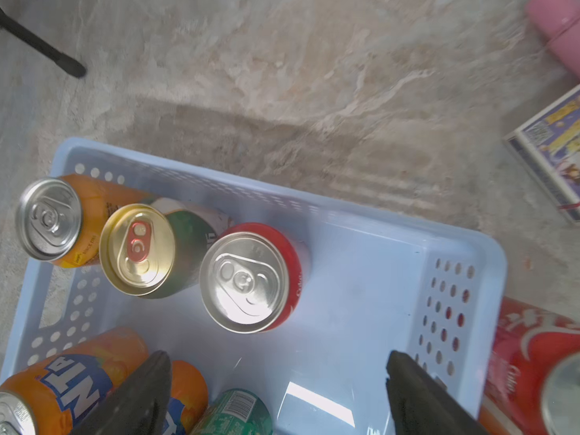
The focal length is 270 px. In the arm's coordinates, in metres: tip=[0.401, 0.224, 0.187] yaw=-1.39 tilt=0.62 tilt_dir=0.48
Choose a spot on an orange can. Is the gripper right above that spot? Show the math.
Orange can: pixel (66, 206)
Where the gripper would land: (314, 290)
Gap right in the image ≈ -0.162 m
Gap up in the image ≈ 0.063 m
Image right, in the arm's axes = (cos(yaw), sin(yaw)) = (cos(-1.39), sin(-1.39)) = (0.180, -0.984)
Image up, in the arm's axes = (-sin(yaw), cos(yaw)) = (0.984, 0.180)
Move = gap right × image right + gap up × image up = -0.162 × (0.180, -0.984) + 0.063 × (0.984, 0.180) = (0.033, 0.171) m
Target = tip + move = (0.401, 0.224) + (0.033, 0.171) = (0.434, 0.395) m
Length of the move = √(0.033² + 0.171²) = 0.174 m
Lined up (within 0.02 m)? 0.174 ≥ 0.02, so no
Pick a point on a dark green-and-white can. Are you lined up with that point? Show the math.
Dark green-and-white can: pixel (238, 414)
Where the gripper would land: (314, 290)
Gap right in the image ≈ -0.063 m
Gap up in the image ≈ -0.093 m
Image right, in the arm's axes = (cos(yaw), sin(yaw)) = (cos(-1.39), sin(-1.39)) = (0.180, -0.984)
Image up, in the arm's axes = (-sin(yaw), cos(yaw)) = (0.984, 0.180)
Move = gap right × image right + gap up × image up = -0.063 × (0.180, -0.984) + (-0.093) × (0.984, 0.180) = (-0.103, 0.045) m
Target = tip + move = (0.401, 0.224) + (-0.103, 0.045) = (0.298, 0.269) m
Length of the move = √((-0.103)² + 0.045²) = 0.112 m
Lined up (within 0.02 m)? 0.112 ≥ 0.02, so no
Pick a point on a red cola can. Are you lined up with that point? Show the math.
Red cola can: pixel (570, 381)
Where the gripper would land: (314, 290)
Gap right in the image ≈ 0.127 m
Gap up in the image ≈ -0.018 m
Image right, in the arm's axes = (cos(yaw), sin(yaw)) = (cos(-1.39), sin(-1.39)) = (0.180, -0.984)
Image up, in the arm's axes = (-sin(yaw), cos(yaw)) = (0.984, 0.180)
Move = gap right × image right + gap up × image up = 0.127 × (0.180, -0.984) + (-0.018) × (0.984, 0.180) = (0.005, -0.128) m
Target = tip + move = (0.401, 0.224) + (0.005, -0.128) = (0.406, 0.096) m
Length of the move = √(0.005² + (-0.128)²) = 0.128 m
Lined up (within 0.02 m)? 0.128 ≥ 0.02, so no
